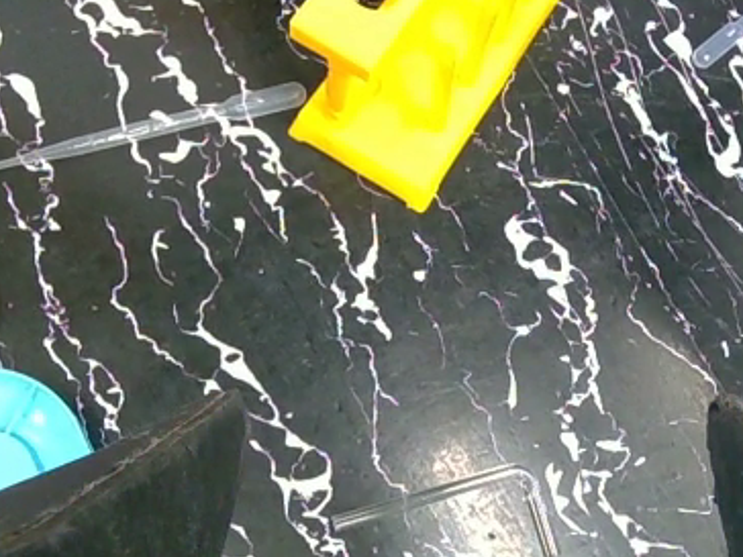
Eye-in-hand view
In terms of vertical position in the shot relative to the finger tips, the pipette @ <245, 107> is further up.
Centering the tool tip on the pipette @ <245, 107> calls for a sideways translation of 0.119 meters left.
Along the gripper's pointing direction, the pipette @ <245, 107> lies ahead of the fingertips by 0.254 meters.
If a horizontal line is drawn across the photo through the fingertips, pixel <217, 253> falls above it.
